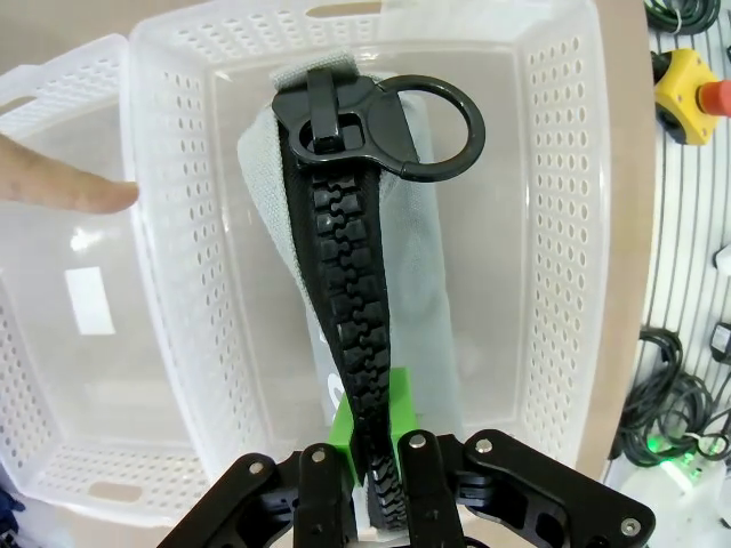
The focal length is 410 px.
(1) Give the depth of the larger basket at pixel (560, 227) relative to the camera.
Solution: 211mm
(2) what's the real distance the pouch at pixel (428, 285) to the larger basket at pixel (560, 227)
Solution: 98mm
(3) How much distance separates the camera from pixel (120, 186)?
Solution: 156mm
